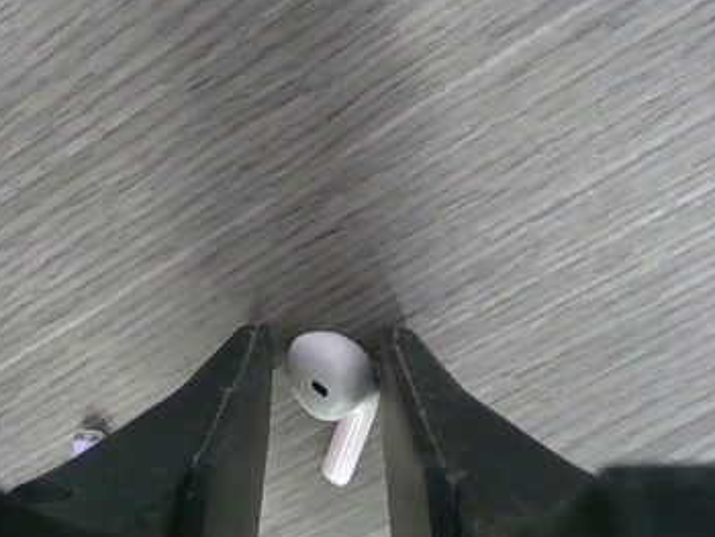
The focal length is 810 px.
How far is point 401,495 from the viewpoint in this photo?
0.10 metres

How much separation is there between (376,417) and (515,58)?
0.07 meters

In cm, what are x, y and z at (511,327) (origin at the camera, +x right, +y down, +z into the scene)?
(2.8, 1.1, 15.0)

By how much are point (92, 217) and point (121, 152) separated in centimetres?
1.4

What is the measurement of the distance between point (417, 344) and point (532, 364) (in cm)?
3.0

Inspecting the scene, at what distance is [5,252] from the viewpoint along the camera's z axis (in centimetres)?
14.5

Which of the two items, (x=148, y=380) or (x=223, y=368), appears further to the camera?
(x=148, y=380)

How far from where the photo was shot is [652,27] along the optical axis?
0.425 feet

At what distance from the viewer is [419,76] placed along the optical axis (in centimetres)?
13.3

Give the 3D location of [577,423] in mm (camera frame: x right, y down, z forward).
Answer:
(42, 30, 157)

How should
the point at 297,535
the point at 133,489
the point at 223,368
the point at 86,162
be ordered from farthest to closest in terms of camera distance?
the point at 297,535
the point at 86,162
the point at 223,368
the point at 133,489

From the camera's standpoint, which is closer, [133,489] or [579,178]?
[133,489]

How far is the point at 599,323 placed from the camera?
14.9 cm

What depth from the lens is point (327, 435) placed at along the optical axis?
0.16 meters

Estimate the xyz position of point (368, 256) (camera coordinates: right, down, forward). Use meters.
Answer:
(0.002, -0.002, 0.145)

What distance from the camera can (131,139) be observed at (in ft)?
0.45

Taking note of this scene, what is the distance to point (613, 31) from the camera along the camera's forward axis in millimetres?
130

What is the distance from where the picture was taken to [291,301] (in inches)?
5.83

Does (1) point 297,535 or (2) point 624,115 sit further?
(1) point 297,535

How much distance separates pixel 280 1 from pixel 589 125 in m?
0.06

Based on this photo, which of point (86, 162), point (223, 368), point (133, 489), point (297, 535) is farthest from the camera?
point (297, 535)

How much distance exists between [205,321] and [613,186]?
7.7 centimetres

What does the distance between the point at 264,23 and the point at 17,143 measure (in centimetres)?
4.8
